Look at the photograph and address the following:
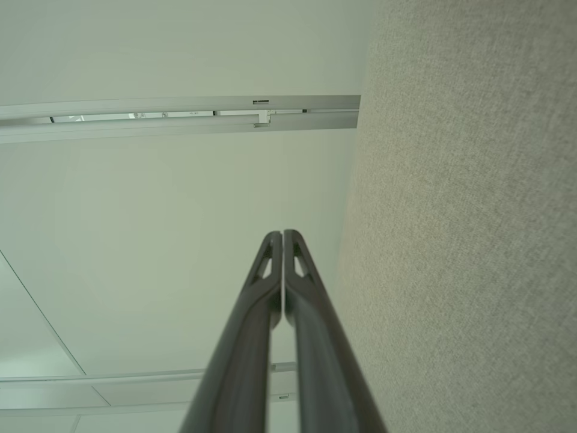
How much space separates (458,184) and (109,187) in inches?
30.58

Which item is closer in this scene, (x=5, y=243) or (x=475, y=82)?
(x=475, y=82)

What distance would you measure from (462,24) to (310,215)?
0.662 metres

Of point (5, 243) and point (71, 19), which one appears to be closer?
point (71, 19)

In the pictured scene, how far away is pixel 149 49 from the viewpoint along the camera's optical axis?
0.583 metres

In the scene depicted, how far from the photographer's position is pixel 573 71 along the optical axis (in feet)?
0.396

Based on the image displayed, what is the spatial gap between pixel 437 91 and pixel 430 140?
3.3 cm

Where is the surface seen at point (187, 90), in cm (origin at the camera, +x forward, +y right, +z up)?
(63.7, -22.1, 27.6)

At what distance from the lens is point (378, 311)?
312 millimetres

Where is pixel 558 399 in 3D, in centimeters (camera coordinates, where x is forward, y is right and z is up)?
(13.2, 12.1, -8.2)

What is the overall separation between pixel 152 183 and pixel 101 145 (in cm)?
14.1

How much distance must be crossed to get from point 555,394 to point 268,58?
65.4 centimetres

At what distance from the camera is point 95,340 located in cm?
103.1

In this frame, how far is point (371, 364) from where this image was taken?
0.338m

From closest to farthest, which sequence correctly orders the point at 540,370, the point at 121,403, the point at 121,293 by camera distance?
1. the point at 540,370
2. the point at 121,293
3. the point at 121,403

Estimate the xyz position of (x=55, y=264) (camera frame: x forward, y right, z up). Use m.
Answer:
(0.833, -0.691, -0.143)

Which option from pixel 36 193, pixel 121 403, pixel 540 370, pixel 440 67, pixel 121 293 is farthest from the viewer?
pixel 121 403

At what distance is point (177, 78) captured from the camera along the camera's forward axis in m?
0.621

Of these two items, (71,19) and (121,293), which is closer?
(71,19)

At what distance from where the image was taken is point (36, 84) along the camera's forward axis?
592 millimetres

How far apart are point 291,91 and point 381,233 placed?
1.543 ft

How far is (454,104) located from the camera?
19.3 cm

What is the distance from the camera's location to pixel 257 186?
0.768 meters
